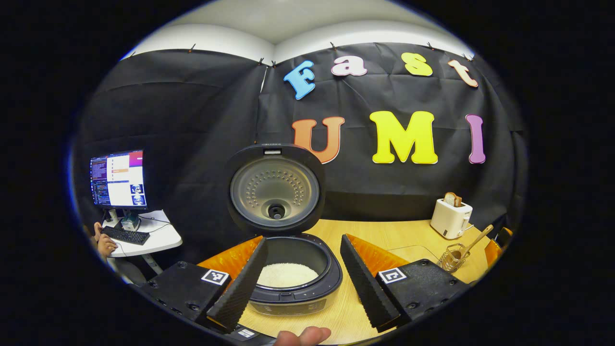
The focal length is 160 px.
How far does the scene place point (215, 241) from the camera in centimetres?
76.8

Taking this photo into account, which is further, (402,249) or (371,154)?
(371,154)

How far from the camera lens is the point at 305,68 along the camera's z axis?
2.546 feet

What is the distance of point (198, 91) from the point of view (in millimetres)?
592

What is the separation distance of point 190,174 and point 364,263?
0.889m

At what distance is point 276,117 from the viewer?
0.900 metres

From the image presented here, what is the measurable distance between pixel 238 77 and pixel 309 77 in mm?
482

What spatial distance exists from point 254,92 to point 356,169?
0.889 meters

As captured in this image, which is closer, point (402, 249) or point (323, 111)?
point (402, 249)

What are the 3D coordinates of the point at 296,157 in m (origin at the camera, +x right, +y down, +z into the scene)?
(-0.017, -0.034, 0.274)

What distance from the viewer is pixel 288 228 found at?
34.0 centimetres

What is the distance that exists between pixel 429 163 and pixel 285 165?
65.0cm

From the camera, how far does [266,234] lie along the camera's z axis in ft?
1.094

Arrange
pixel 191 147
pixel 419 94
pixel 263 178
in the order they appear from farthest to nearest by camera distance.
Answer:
pixel 191 147, pixel 419 94, pixel 263 178

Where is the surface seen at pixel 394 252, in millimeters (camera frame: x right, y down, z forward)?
(308, 308, 404)

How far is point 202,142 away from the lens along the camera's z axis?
0.697m

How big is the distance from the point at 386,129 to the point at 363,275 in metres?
0.711

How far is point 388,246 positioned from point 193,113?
117.2 centimetres

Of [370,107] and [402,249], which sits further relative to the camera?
[370,107]

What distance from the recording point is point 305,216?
0.344m

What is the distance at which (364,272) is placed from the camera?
76 mm

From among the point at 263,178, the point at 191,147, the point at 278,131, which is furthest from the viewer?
the point at 278,131

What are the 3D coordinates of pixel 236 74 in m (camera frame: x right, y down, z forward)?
(-0.469, -0.770, 0.745)
